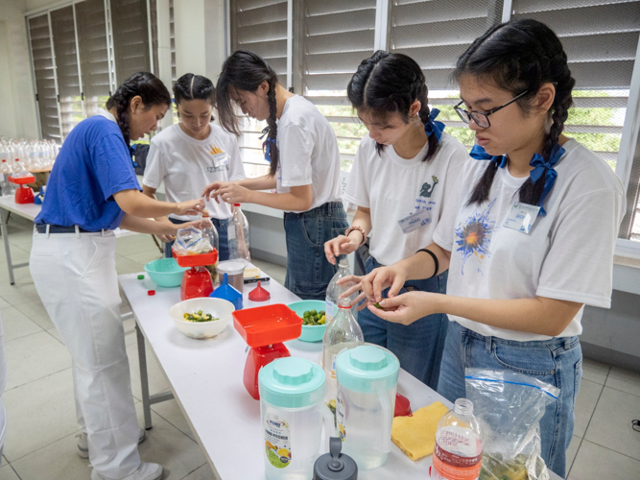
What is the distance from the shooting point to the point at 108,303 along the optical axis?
165 centimetres

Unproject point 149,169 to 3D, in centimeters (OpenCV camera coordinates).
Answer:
(-96, -40, 238)

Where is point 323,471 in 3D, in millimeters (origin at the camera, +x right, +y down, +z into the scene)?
(7, 405, 741)

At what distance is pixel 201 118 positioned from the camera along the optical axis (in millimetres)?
2309

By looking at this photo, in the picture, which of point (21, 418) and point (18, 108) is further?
point (18, 108)

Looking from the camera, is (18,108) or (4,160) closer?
(4,160)

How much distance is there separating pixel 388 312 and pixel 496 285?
0.27 meters

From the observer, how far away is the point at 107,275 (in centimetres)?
169

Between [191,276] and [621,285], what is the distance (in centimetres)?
235

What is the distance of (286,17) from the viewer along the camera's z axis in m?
3.91

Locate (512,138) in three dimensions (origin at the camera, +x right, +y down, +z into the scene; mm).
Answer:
(439, -230, 964)

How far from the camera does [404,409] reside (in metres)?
1.04

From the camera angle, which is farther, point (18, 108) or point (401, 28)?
point (18, 108)

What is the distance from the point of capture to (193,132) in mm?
2400

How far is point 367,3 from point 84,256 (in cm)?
290

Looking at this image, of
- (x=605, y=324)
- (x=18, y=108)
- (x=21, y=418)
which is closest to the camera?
(x=21, y=418)

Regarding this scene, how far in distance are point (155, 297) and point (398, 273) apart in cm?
111

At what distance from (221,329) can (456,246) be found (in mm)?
836

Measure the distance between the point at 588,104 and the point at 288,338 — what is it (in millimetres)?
2473

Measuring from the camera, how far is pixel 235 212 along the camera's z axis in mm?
2289

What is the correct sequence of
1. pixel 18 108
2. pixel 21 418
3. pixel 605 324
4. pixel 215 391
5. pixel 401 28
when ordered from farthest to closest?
pixel 18 108 > pixel 401 28 > pixel 605 324 > pixel 21 418 > pixel 215 391

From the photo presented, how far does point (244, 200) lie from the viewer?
1896 millimetres

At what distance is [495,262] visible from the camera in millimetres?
1004
